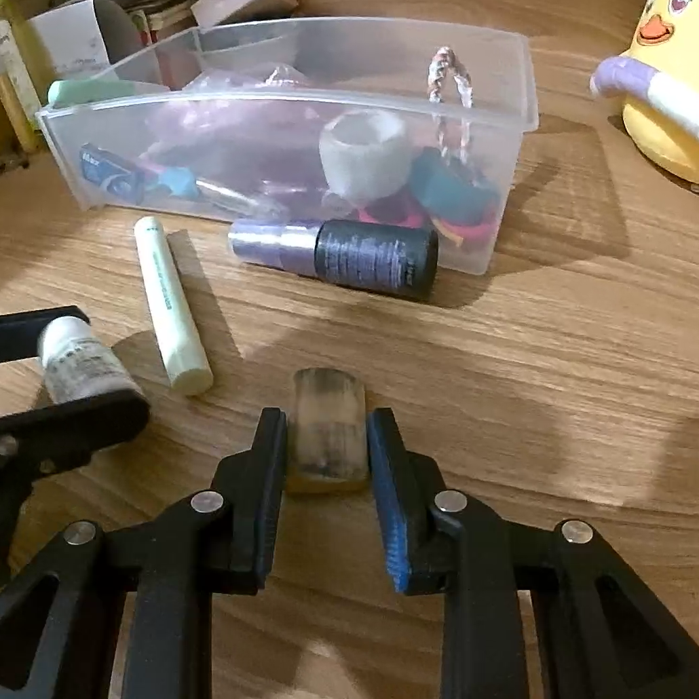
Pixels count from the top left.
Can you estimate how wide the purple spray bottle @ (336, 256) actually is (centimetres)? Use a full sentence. The width of the purple spray bottle @ (336, 256) is 2.5 centimetres.
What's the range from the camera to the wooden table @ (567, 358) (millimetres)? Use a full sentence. The camera sees the wooden table @ (567, 358) at a depth of 138 millimetres.
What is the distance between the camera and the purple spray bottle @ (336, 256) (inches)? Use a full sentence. The depth of the purple spray bottle @ (336, 256) is 6.1 inches.
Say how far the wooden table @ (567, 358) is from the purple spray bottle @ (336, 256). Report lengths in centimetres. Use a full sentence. Taking depth into account, the wooden table @ (567, 358) and the purple spray bottle @ (336, 256) are 9.6 centimetres apart.
